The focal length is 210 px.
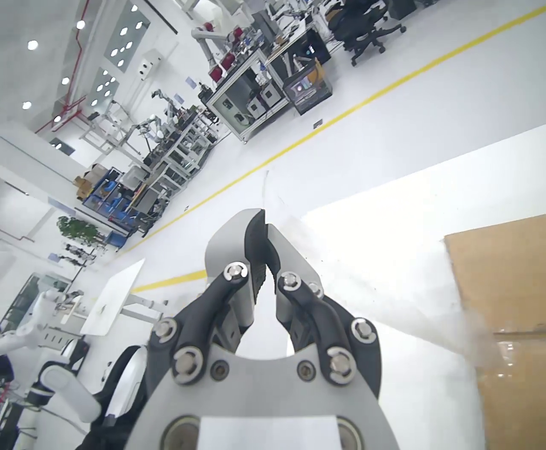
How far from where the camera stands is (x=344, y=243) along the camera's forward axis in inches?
20.82

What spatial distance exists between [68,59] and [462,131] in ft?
30.048

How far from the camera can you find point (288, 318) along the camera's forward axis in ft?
0.298

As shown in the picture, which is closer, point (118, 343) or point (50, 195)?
point (118, 343)

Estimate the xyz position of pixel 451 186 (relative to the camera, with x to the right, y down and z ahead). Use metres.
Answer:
(0.404, -0.086, 0.424)

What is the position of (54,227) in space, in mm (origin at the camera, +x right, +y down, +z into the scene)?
(-5971, 33, 5391)

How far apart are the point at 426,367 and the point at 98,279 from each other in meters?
6.323

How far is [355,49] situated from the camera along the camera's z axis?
7.928ft

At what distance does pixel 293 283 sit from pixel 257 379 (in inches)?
1.57

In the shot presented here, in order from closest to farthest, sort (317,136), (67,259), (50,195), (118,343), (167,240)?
(317,136) < (118,343) < (167,240) < (50,195) < (67,259)

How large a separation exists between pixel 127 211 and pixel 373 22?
5.416 metres

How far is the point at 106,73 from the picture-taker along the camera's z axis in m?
5.874

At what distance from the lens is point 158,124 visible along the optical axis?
4.179m

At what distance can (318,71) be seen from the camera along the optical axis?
2285mm

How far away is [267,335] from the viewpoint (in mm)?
1222

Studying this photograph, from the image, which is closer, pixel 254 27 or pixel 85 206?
pixel 254 27

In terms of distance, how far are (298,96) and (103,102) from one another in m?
7.279

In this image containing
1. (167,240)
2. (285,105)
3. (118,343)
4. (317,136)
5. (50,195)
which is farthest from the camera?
(50,195)

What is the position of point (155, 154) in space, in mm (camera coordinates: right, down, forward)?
(-2541, -1636, 4596)

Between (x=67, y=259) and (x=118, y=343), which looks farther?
(x=67, y=259)

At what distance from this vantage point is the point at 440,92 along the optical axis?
1.350 meters

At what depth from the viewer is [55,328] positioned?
317.0 centimetres

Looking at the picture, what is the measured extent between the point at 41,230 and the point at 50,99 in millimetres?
3972
